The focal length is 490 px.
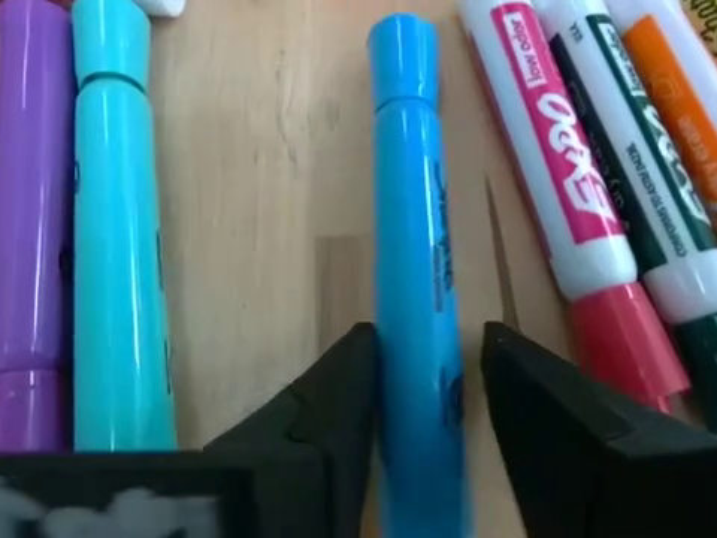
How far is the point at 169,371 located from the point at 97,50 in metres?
0.080

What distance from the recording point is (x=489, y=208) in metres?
0.121

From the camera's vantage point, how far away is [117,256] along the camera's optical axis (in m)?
0.108

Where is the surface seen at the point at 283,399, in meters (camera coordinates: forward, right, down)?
(0.071, -0.011, 0.019)

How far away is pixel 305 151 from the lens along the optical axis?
0.130 metres

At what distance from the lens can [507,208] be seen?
121 mm

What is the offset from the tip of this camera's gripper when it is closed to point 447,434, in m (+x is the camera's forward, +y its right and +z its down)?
(-0.018, -0.002, 0.012)

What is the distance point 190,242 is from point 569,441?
9.6 centimetres

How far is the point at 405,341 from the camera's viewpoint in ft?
0.307

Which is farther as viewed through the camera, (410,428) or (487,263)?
(487,263)

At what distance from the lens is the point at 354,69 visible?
0.139 m

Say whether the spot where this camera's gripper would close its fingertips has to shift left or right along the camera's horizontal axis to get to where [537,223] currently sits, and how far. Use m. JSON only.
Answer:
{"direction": "right", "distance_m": 0.022}

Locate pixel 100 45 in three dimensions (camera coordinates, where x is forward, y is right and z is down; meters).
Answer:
(0.124, -0.063, -0.055)

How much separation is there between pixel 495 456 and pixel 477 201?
6.1 cm

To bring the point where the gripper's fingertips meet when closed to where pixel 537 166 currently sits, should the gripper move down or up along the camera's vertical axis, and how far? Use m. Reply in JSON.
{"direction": "up", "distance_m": 0.042}

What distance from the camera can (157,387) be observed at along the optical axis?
0.336ft

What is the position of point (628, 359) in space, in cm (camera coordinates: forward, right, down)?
(9.2, 5.3, 1.8)

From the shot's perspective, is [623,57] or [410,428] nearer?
[410,428]

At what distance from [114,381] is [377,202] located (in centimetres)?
6.4

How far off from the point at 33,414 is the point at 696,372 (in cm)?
13.2

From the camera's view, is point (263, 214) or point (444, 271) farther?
point (263, 214)

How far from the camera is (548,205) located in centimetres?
10.3

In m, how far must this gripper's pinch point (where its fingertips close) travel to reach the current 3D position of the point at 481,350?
0.010

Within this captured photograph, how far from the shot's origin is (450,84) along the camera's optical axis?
0.134 meters

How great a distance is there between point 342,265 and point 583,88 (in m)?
0.072
